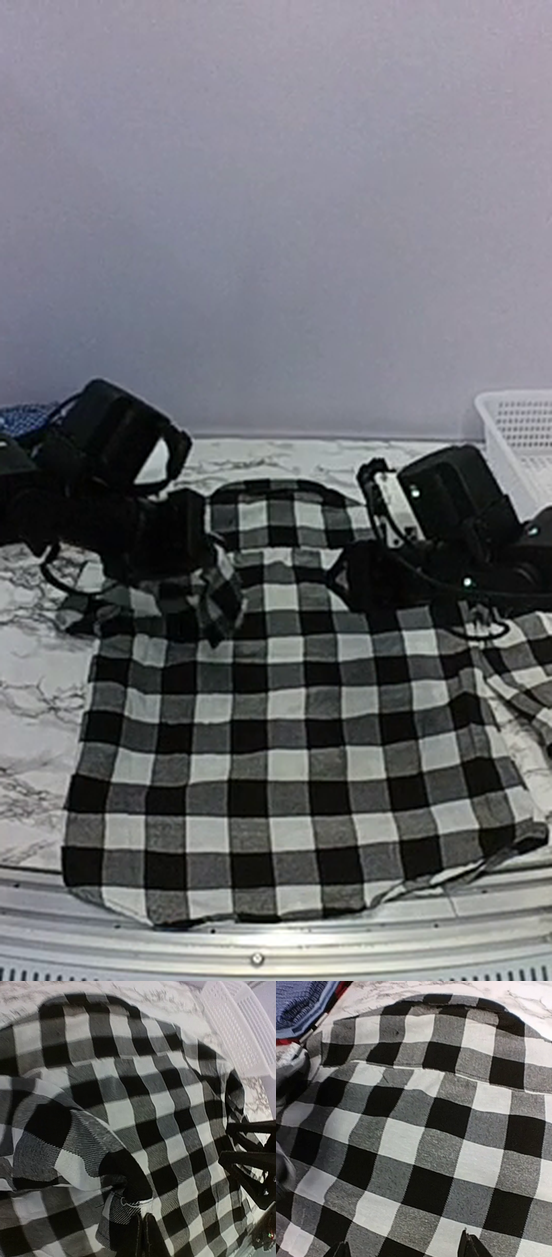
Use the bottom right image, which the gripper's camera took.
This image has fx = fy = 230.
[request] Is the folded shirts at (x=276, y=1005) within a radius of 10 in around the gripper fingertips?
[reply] No
